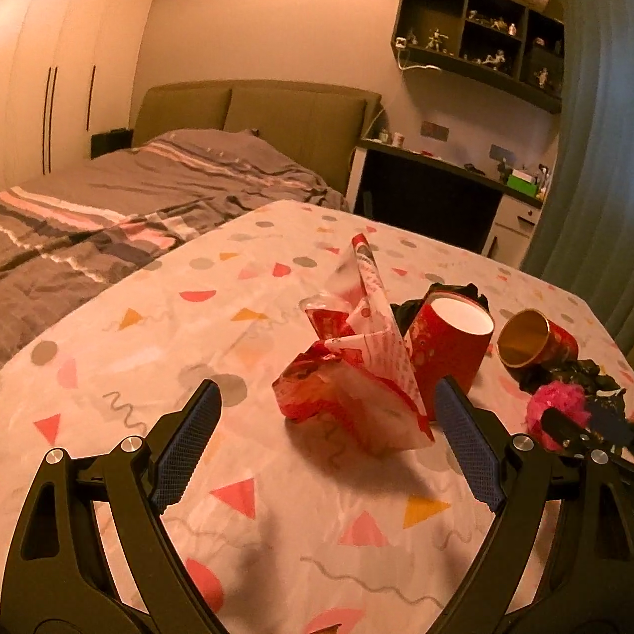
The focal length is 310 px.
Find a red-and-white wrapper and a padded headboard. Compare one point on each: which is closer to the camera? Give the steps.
Red-and-white wrapper: at (354, 373), depth ~ 14.4 cm
Padded headboard: at (316, 123), depth ~ 148.6 cm
Compare the depths: 14.4 < 148.6
Answer: red-and-white wrapper
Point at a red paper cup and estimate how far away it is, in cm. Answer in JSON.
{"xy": [529, 339], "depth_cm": 26.8}
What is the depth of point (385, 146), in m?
1.231
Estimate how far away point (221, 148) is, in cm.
140.6
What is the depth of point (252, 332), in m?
0.263
